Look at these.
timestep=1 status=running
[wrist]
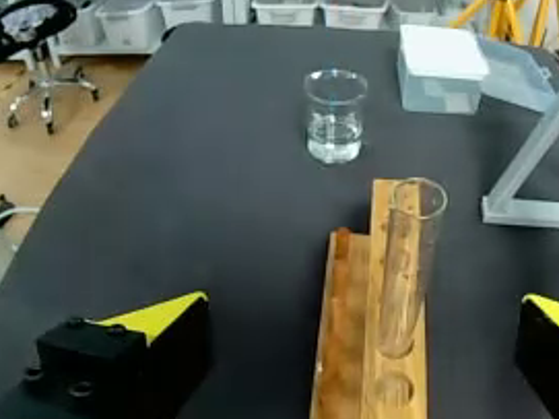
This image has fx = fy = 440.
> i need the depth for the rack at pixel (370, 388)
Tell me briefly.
About 22.0 cm.
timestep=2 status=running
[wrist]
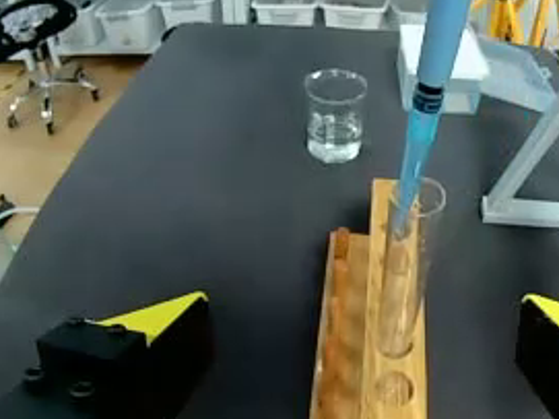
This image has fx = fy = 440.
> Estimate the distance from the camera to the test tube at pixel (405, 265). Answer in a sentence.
It's 17.0 cm away.
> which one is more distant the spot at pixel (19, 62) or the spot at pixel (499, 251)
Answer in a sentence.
That would be the spot at pixel (19, 62).
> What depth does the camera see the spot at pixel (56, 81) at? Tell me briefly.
Somewhere near 191.6 cm.
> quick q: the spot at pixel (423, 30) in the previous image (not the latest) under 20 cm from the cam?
no
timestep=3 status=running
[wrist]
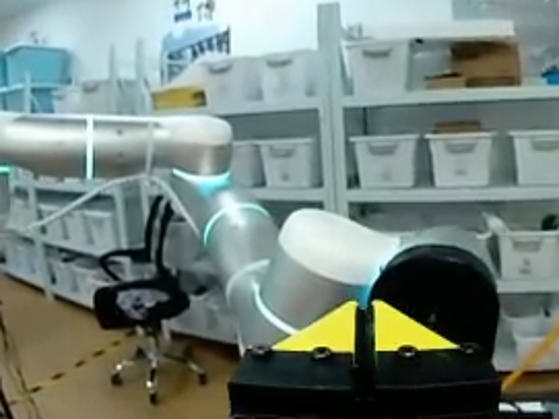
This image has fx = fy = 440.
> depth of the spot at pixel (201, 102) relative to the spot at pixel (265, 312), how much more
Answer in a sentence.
My estimate is 184.9 cm.
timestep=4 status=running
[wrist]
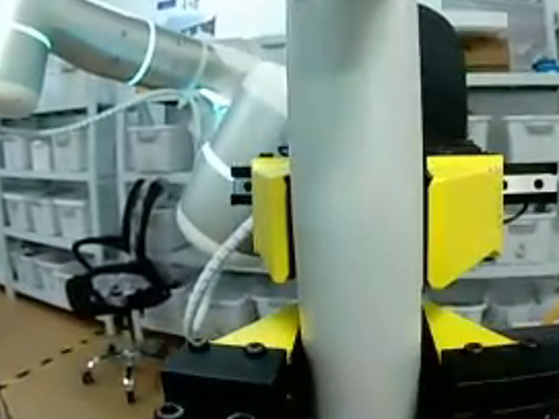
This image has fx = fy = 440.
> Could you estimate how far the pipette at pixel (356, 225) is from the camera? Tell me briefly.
About 7.8 cm from the camera.
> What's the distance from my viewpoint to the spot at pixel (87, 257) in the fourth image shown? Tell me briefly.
Around 242.0 cm.
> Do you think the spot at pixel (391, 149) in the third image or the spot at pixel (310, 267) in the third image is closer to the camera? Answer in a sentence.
That's the spot at pixel (310, 267) in the third image.
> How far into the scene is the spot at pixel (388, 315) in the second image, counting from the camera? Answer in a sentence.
The camera is 20.4 cm from the spot at pixel (388, 315) in the second image.
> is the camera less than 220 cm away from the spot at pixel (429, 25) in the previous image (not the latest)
yes
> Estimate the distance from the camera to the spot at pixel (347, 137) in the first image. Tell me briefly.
Estimated at 44.7 cm.
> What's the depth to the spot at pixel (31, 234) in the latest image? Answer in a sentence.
Its depth is about 268.7 cm.
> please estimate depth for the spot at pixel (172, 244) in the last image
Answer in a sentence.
I'd estimate 225.9 cm.
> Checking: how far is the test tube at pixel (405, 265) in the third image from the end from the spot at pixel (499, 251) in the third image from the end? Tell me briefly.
roughly 25.2 cm
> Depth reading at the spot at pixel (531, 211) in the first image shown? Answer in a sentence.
I'd say 38.1 cm.
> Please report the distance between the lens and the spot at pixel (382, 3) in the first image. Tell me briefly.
Roughly 190.6 cm from the viewpoint.
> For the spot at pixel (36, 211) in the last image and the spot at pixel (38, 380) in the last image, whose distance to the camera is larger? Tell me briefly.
the spot at pixel (36, 211) in the last image
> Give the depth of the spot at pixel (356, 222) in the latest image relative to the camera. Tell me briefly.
Approximately 7.8 cm.
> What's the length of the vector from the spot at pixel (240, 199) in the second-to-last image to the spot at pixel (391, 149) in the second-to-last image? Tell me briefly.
Just about 130.5 cm.
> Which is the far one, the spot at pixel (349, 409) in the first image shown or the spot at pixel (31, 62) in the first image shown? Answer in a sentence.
My answer is the spot at pixel (31, 62) in the first image shown.
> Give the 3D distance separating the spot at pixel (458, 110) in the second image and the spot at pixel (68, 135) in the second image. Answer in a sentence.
I get 177.5 cm.
